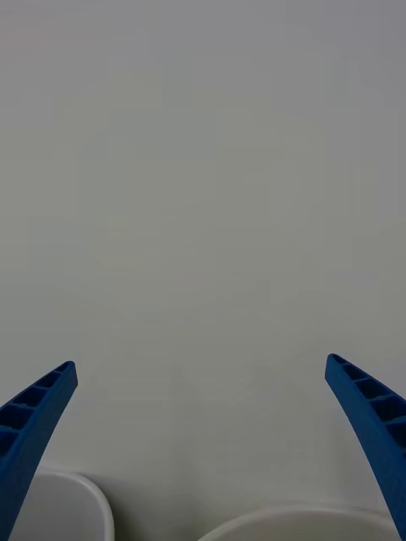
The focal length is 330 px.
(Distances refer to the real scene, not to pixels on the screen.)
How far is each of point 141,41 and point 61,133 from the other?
0.103 m

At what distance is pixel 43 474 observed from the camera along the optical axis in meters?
0.259

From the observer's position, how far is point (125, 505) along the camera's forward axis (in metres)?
0.245

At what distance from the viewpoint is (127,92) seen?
0.277 meters

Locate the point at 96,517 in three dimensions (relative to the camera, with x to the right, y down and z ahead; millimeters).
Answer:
(-76, 178, 237)

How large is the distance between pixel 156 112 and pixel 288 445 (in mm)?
270

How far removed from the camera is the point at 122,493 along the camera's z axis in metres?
0.245

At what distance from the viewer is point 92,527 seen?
237 millimetres

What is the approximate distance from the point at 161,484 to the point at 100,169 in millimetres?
249

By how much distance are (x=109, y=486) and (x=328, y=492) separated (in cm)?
15.6

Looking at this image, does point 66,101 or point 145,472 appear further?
point 66,101

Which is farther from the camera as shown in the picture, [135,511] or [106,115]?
[106,115]

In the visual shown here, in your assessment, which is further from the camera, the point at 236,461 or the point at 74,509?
the point at 74,509

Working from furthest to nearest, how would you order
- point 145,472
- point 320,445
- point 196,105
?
point 196,105
point 145,472
point 320,445

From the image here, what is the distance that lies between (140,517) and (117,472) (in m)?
0.037

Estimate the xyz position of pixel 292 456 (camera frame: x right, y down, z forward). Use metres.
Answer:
(0.060, 0.123, 0.218)

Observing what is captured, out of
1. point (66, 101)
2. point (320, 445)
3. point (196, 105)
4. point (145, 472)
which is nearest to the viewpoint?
point (320, 445)

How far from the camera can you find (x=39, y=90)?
294mm

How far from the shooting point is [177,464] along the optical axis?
236 millimetres

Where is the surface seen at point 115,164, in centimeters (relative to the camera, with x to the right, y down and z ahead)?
(-7.1, -8.8, 27.3)

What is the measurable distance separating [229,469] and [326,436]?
0.228 ft

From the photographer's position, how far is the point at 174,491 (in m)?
0.235

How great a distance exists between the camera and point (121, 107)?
0.912ft
